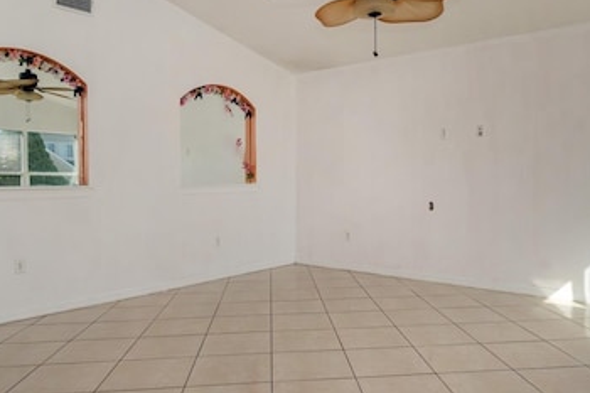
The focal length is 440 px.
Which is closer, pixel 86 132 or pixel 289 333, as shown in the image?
pixel 289 333

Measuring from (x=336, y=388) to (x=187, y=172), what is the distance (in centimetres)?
350

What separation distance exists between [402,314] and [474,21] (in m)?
2.83

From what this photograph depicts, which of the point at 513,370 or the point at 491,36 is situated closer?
the point at 513,370

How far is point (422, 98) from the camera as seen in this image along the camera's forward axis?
4.97 metres

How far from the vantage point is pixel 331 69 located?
18.9ft

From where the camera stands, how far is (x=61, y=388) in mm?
2619

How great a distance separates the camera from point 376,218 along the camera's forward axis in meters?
5.42

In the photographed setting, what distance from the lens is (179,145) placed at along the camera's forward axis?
16.1ft

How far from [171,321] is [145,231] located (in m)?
1.22

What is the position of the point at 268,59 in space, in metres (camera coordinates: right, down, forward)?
(-0.32, -1.78, 5.76)

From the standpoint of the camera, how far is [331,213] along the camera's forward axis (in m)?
5.84

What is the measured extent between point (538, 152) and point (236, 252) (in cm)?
355

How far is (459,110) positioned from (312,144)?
205cm

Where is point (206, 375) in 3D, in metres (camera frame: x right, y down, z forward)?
(-0.52, 1.07, 2.72)

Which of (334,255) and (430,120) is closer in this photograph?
(430,120)

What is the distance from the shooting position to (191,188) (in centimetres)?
506

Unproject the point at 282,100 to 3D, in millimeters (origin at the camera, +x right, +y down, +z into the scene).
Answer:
(-146, -1308, 5995)

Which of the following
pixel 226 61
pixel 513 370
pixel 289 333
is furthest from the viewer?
pixel 226 61

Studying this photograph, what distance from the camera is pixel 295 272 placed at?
5605mm

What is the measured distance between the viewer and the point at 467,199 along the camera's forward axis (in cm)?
466

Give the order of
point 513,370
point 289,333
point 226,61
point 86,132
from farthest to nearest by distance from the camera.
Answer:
1. point 226,61
2. point 86,132
3. point 289,333
4. point 513,370

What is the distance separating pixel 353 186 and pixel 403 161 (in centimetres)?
77
